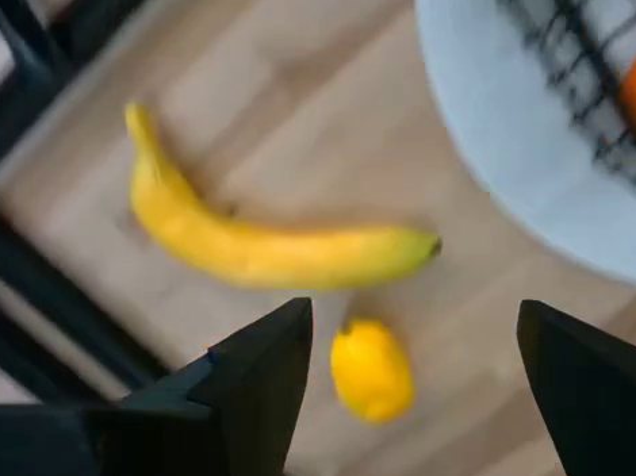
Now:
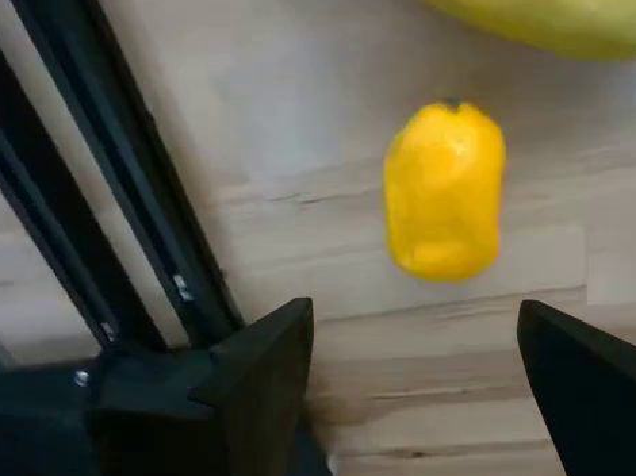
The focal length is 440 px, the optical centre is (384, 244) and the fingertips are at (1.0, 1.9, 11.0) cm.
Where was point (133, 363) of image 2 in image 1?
out of view
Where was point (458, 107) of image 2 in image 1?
[349, 329]
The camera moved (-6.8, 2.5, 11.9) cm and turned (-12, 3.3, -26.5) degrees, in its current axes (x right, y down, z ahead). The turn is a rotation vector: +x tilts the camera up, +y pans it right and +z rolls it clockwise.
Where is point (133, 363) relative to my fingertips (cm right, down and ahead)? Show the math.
Same point in image 1: out of view, so can't triangulate
Depth by eye: about 22.7 cm
Right of the camera: about -13.1 cm
Down from the camera: about 6.2 cm
From the fingertips = (right, down, depth) - fingertips = (-13.1, 6.2, 22.7) - (1.0, 1.9, 11.0) = (-14.1, 4.3, 11.7) cm
Would closing now pinch that exact spot? no
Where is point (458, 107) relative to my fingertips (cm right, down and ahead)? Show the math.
Same point in image 1: (349, 329)
Lens distortion: small
Without the rotation = (349, 329) rotated by (12, -3.3, 26.5) degrees = (312, 209)
Disparity in x = 312 - 458 = -146 px
Pixels from centre = 312 - 384 = -72 px
Depth = (focal length * move right - pixels from centre * move ahead) / disparity = (440 * (-6.8) - (-72) * 11.9) / (-146) = (-2992 - (-856.8)) / (-146) = -2135.2 / (-146) = 14.6 cm
Right of the camera = (x - centre x) * depth / focal length = (458 - 384) * 14.6 / 440 = 2.5 cm
Down from the camera = (y - centre y) * depth / focal length = (107 - 244) * 14.6 / 440 = -4.5 cm
From the fingertips = (right, down, depth) - fingertips = (2.5, -4.5, 14.6) - (1.0, 1.9, 11.0) = (1.5, -6.4, 3.6) cm
Would closing now pinch that exact spot? no
